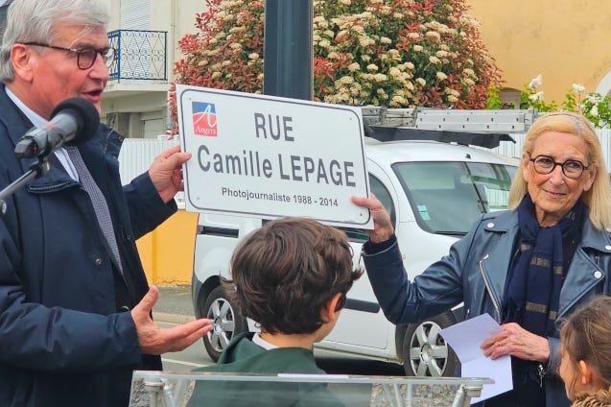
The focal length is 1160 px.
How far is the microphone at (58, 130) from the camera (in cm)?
290.6
